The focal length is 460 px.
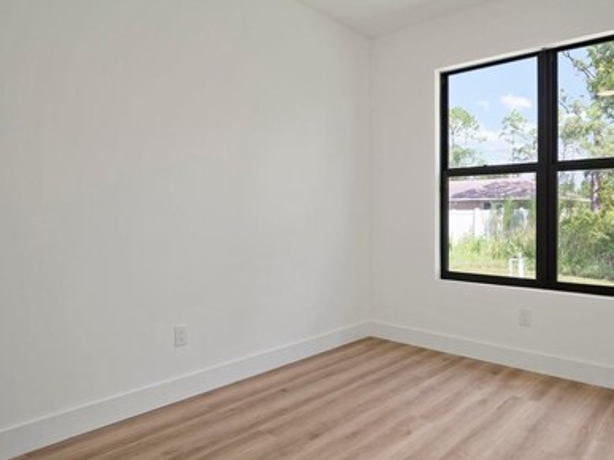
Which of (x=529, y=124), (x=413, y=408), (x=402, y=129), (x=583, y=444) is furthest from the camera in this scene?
(x=402, y=129)

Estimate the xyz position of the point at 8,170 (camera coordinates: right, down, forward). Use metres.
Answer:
(-1.34, -0.28, 2.37)

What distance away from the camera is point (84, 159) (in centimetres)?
259

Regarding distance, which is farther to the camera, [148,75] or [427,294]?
[427,294]

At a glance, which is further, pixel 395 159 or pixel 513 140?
pixel 395 159

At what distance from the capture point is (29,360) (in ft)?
8.08

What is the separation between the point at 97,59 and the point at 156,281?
1253 mm

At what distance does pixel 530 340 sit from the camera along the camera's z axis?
316 centimetres

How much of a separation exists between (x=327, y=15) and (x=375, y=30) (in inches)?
20.0

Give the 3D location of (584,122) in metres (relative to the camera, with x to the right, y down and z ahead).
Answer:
(1.94, -0.75, 2.93)

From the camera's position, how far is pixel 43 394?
2509 millimetres

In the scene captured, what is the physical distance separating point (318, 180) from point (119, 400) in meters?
2.02

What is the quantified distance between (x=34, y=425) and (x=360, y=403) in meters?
1.64

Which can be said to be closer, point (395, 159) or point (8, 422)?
point (8, 422)

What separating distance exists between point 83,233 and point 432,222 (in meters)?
2.49

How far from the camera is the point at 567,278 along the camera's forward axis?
3074mm

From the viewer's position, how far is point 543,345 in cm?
310

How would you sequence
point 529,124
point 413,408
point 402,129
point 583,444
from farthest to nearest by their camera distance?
point 402,129 → point 529,124 → point 413,408 → point 583,444

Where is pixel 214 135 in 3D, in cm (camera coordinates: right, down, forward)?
(-57, -62, 311)

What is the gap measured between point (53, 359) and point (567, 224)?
3202 millimetres

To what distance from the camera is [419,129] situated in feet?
12.6

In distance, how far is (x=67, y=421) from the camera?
8.43ft

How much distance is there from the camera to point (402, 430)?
241 centimetres
